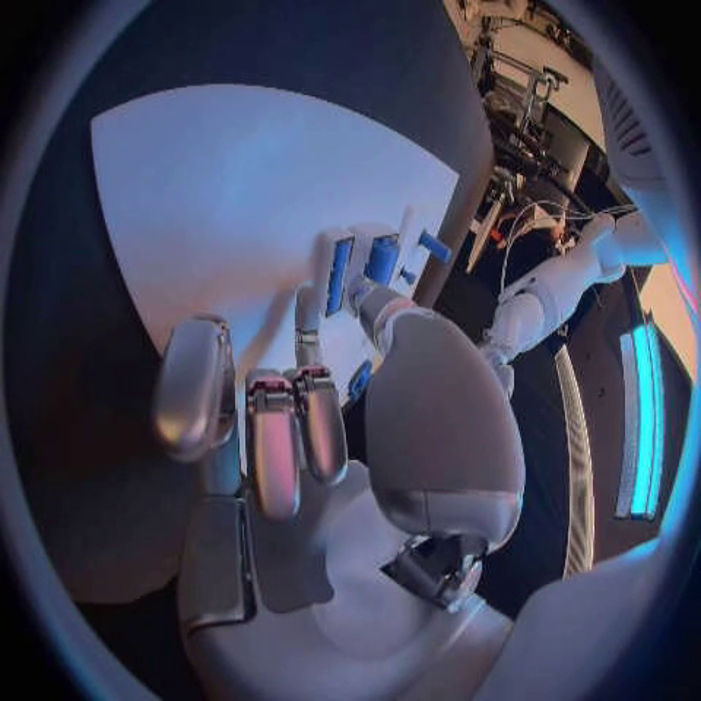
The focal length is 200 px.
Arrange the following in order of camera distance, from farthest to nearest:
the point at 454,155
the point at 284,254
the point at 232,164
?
the point at 454,155 > the point at 284,254 > the point at 232,164

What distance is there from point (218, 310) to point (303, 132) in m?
0.09

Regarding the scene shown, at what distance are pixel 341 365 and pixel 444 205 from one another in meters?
0.26

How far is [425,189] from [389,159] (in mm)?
91

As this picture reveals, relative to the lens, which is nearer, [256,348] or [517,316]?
[256,348]

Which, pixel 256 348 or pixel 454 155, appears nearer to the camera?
pixel 256 348

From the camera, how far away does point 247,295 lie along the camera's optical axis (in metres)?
0.10

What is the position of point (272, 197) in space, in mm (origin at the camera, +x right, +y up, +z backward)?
(-37, 61, -84)

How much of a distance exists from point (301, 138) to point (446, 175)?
9.39 inches

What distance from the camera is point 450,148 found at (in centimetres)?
18.4

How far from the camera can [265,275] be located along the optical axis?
107 millimetres

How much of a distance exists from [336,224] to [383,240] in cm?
4.1

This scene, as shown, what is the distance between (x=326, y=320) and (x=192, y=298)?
121 millimetres

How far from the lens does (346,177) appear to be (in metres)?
0.11

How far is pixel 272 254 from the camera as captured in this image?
103 mm

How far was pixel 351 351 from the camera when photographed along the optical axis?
0.914ft

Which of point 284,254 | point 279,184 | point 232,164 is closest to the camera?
point 232,164

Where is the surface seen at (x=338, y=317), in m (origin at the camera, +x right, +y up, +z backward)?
(-0.008, 0.025, -0.199)

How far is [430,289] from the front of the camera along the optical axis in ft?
1.68

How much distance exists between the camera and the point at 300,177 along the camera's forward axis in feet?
0.29

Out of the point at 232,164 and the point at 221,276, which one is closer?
the point at 232,164

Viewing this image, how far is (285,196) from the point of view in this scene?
89mm

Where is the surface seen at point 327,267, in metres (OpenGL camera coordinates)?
(-0.013, 0.045, -0.133)
